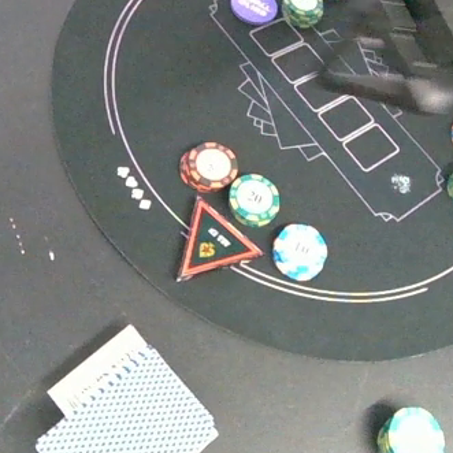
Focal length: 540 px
[request] Which half of the photo, right or left, would you crop off to get rid of the blue chip at (x=300, y=249)?
[reply] Right
[request] Scanning this photo from bottom to top, which of the maroon chip at (x=208, y=166) or the blue chip at (x=300, y=249) do you reach last?
[reply] The maroon chip
[request] If someone who confuses left with right were asked to point at the object on the left here, which would they point at, the maroon chip at (x=208, y=166) or the blue chip at (x=300, y=249)?
[reply] The blue chip
[request] Ranked by vertical place in the image, with rank 1 nearest the top edge, which of the blue chip at (x=300, y=249) or the maroon chip at (x=208, y=166) has the lower-numbered rank?
[reply] The maroon chip
